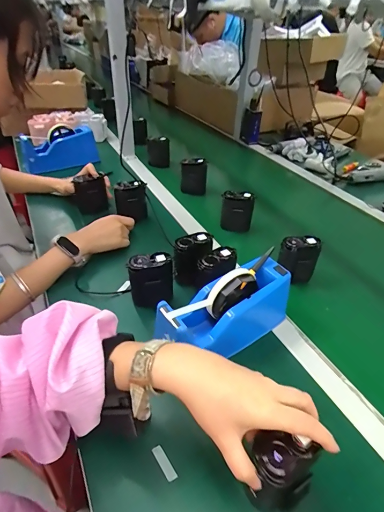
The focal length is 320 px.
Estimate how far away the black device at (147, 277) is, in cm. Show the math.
Edges: (154, 253), (154, 309)
Physical size ≈ 8.9 cm
Size in the image = 309 − 253 = 56 px
Depth = focal length × physical size ÷ size in the image = 320 × 8.9 ÷ 56 = 50.9 cm
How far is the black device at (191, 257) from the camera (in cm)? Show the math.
Edges: (191, 233), (191, 286)
Physical size ≈ 9.0 cm
Size in the image = 286 − 233 = 53 px
Depth = focal length × physical size ÷ size in the image = 320 × 9.0 ÷ 53 = 54.3 cm
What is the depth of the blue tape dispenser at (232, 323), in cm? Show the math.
Edges: (153, 337), (290, 281)
Physical size ≈ 20.4 cm
Size in the image = √((290 − 153)² + (337 − 281)²) = 148 px
Depth = focal length × physical size ÷ size in the image = 320 × 20.4 ÷ 148 = 44.1 cm
